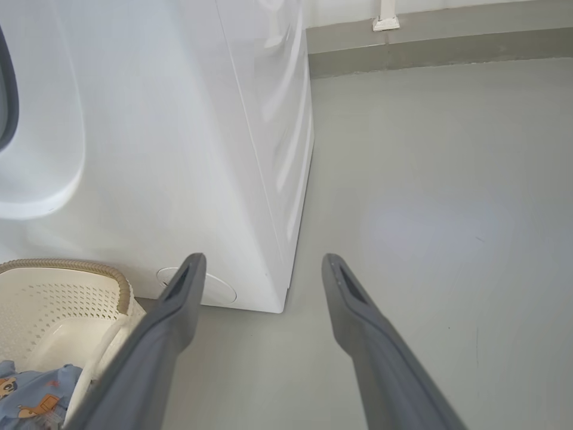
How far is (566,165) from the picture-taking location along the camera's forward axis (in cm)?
50.5

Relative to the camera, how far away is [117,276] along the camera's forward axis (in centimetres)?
31.4

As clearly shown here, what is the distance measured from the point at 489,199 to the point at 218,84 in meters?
0.473

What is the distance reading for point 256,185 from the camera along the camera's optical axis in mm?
263

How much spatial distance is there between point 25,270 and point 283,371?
380mm

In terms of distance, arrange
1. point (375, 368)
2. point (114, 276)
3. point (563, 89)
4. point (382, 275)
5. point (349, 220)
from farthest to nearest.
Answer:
point (563, 89) → point (349, 220) → point (382, 275) → point (114, 276) → point (375, 368)

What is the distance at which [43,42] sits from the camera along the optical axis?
0.169 meters

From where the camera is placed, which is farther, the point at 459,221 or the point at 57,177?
the point at 459,221

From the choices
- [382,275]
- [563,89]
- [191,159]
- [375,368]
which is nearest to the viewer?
[375,368]

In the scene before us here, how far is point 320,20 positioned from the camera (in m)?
0.836

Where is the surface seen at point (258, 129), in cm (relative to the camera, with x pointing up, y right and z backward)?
(7.7, -2.5, -26.4)

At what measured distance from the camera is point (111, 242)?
0.308 meters

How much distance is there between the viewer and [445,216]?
474mm

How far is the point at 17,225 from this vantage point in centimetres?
31.5

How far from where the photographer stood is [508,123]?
1.972 ft

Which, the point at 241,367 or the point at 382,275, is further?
the point at 382,275

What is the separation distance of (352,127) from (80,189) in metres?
0.572

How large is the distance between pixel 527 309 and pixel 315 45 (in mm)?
740

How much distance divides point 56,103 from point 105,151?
0.176ft

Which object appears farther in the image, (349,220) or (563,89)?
(563,89)

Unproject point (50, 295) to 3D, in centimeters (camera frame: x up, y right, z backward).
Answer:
(-12.3, -35.8, -40.2)

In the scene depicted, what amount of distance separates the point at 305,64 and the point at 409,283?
0.381 m

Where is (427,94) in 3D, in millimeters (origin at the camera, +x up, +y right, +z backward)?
(286, 335, -722)
